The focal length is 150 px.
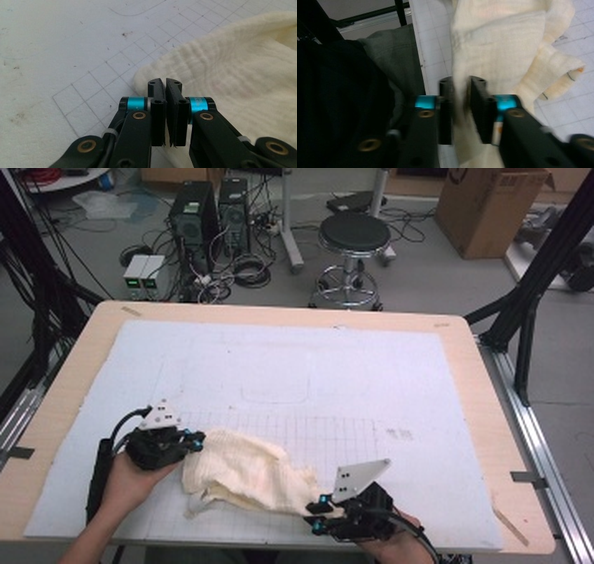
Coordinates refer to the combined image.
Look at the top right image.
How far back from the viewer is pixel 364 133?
0.204 meters

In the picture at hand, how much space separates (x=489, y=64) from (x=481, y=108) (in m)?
0.056

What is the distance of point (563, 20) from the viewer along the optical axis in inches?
6.02

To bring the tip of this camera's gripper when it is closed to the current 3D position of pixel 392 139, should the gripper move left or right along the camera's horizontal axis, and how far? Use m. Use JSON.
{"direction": "left", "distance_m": 0.028}

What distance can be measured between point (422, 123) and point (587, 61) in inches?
7.05

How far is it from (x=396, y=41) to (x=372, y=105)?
14.1 cm

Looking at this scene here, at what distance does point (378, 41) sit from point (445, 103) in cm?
28.0

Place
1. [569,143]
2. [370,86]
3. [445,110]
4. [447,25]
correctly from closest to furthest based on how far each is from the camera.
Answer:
[569,143]
[445,110]
[447,25]
[370,86]

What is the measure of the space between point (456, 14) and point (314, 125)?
20.9 centimetres

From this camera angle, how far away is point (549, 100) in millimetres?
129

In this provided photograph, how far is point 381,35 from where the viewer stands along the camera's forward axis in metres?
0.313

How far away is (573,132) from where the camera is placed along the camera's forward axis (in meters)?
0.122

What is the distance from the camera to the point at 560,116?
129 millimetres

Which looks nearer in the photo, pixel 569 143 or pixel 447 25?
pixel 569 143

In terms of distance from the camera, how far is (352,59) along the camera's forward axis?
0.258m

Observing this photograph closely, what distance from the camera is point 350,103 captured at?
0.213 meters

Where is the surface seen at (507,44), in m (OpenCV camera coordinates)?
(0.050, -0.031, 0.123)

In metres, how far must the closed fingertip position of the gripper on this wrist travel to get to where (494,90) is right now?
0.035

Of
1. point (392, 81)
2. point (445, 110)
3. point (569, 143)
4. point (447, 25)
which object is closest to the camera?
point (569, 143)

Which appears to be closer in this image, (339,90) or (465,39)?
(465,39)

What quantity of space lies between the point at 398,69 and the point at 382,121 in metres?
0.101

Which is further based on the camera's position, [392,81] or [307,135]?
[392,81]

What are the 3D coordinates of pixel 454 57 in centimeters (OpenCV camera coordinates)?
(0.8, -2.4, 13.5)

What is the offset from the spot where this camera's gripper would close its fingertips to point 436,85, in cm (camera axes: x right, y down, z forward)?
(-1.9, -0.4, 5.0)

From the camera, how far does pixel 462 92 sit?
11.5 cm

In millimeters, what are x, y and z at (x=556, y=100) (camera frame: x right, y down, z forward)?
(99, 15, 134)

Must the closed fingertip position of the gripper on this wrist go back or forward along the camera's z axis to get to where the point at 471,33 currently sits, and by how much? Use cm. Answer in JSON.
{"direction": "forward", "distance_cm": 2.3}
